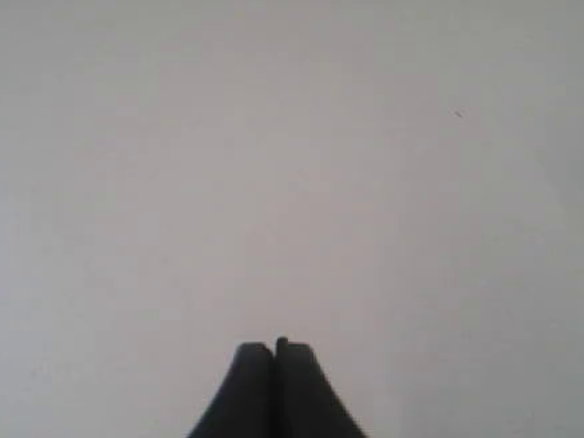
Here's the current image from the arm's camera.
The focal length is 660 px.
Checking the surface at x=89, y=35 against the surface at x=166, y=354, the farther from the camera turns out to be the surface at x=89, y=35.
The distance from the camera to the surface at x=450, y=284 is 30 centimetres.
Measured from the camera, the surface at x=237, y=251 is 32 centimetres away.
